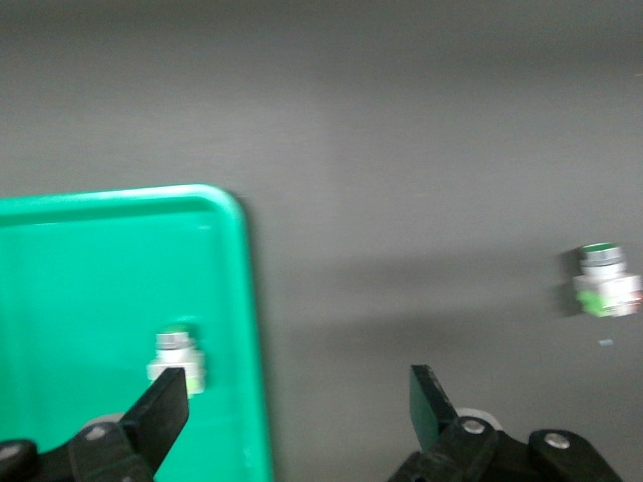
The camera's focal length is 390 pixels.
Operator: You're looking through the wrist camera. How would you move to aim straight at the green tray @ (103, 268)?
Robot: left: 7.8 inches, up: 0.9 inches
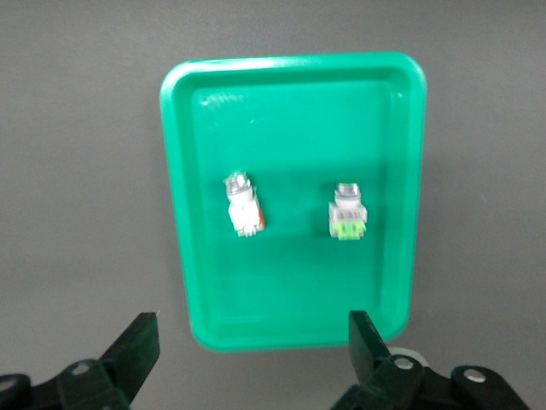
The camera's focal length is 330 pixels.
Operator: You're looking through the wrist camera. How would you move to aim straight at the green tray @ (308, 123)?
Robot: right: 1.8 inches, up: 5.4 inches
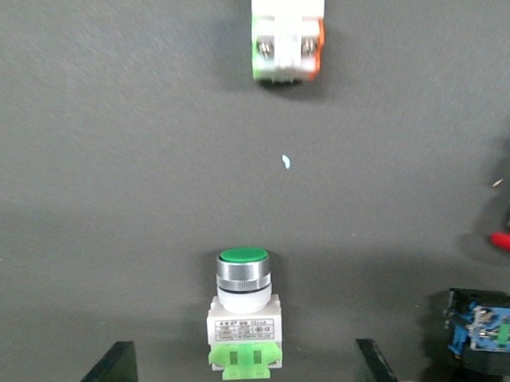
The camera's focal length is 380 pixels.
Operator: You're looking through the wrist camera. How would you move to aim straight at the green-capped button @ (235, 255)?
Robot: left: 0.3 inches, up: 1.7 inches
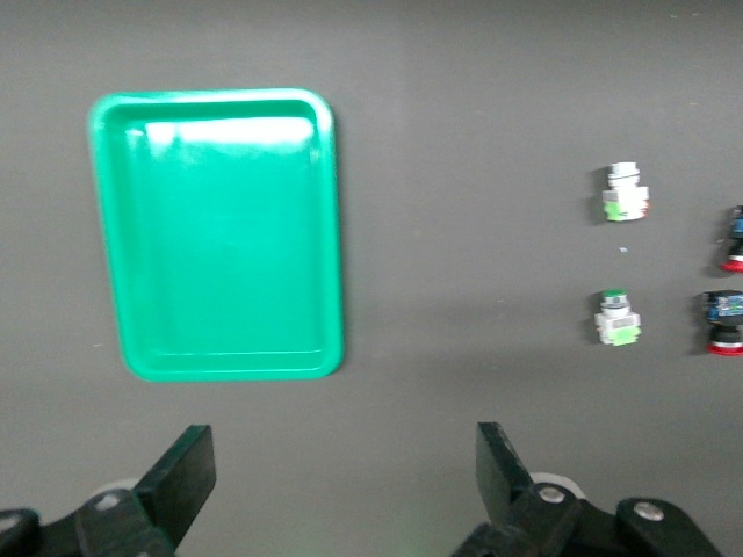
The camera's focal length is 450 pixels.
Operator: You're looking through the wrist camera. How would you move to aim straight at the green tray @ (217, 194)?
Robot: left: 6.9 inches, up: 5.3 inches
